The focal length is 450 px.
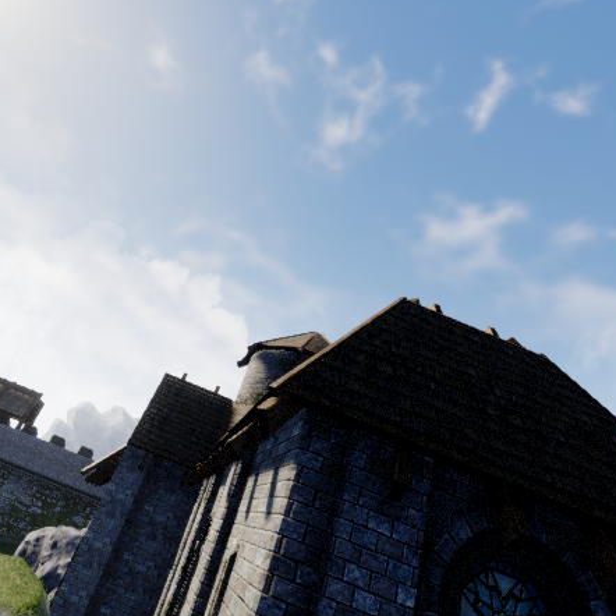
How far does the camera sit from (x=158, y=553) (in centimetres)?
1461

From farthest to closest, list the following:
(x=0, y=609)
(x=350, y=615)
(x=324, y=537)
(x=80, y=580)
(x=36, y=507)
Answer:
(x=36, y=507)
(x=80, y=580)
(x=324, y=537)
(x=350, y=615)
(x=0, y=609)

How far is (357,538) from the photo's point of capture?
5.03 metres

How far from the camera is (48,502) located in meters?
37.4

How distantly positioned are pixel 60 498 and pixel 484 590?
41947 mm

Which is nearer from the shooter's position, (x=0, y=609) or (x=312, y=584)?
(x=0, y=609)

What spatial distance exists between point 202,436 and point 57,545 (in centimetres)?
1022

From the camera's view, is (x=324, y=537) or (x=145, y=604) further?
(x=145, y=604)

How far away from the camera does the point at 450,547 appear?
5.60 metres

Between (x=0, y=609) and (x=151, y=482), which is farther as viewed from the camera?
(x=151, y=482)

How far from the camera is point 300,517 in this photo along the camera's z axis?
511 centimetres

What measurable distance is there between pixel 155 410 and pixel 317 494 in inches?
511

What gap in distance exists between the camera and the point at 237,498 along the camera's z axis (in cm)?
777

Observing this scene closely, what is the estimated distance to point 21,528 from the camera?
36.0 metres

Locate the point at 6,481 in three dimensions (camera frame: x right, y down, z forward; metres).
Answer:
(-26.52, 15.28, 36.88)

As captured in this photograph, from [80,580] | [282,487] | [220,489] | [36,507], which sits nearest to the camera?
[282,487]

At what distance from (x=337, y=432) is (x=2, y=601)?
383 cm

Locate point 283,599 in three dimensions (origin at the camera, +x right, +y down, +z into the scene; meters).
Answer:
(-0.29, 3.00, 4.75)

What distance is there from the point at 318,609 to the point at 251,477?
123 inches

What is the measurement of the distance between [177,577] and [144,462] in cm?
533

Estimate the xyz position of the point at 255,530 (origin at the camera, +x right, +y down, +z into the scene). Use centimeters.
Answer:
(-72, 288, 587)

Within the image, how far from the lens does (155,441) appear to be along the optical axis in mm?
15623

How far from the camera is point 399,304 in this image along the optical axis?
8422 millimetres
